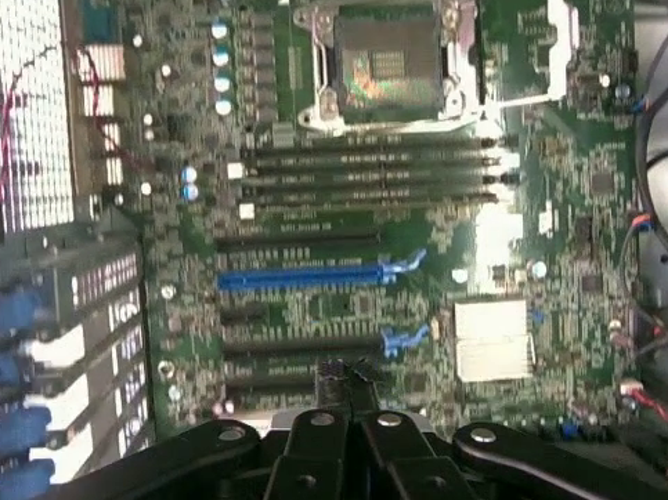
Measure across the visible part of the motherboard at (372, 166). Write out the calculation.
Actual size ≈ 28.6 cm
Edges: (125, 172), (631, 161)
Size in the image = √((631 - 125)² + (172 - 161)²) = 506 px
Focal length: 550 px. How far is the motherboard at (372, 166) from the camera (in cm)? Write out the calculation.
Depth = focal length × actual size / size in the image = 550 × 28.6 / 506 = 31.1 cm
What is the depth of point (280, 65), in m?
0.300
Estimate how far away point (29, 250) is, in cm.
21.3
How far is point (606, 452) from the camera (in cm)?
30.0
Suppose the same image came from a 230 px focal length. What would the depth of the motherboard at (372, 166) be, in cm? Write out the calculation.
Depth = focal length × actual size / size in the image = 230 × 28.6 / 506 = 13.0 cm
